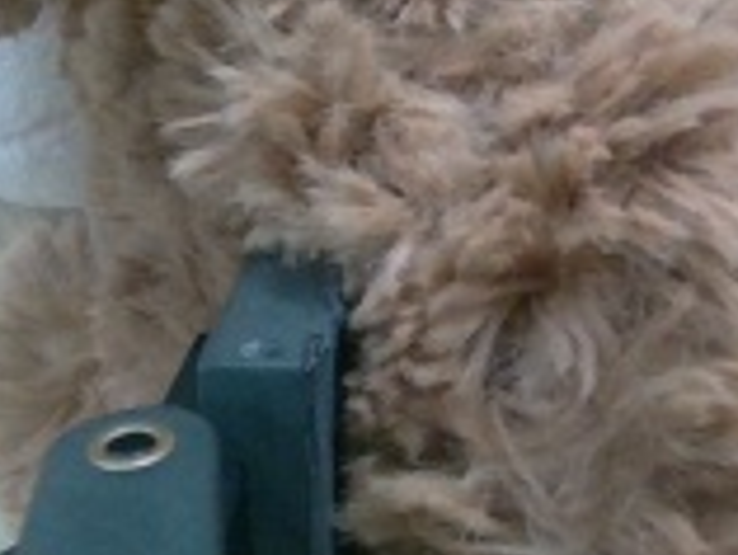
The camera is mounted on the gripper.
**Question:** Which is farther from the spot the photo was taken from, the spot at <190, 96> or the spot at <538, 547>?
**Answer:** I think the spot at <190, 96>.

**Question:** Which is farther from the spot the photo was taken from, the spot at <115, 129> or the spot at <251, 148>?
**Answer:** I think the spot at <115, 129>.

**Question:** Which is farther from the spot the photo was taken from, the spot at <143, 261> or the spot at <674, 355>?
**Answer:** I think the spot at <143, 261>.

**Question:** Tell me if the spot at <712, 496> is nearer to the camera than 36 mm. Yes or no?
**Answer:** No.

